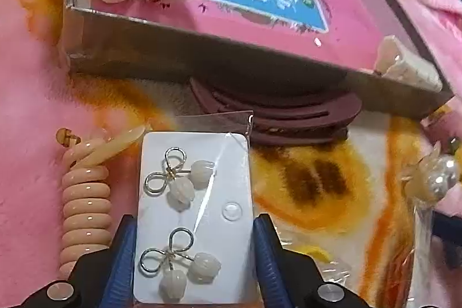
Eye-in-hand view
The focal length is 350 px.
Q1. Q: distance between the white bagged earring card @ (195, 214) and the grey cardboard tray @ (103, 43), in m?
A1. 0.083

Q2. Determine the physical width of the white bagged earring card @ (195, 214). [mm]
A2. 39

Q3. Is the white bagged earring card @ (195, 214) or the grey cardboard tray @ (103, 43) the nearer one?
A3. white bagged earring card

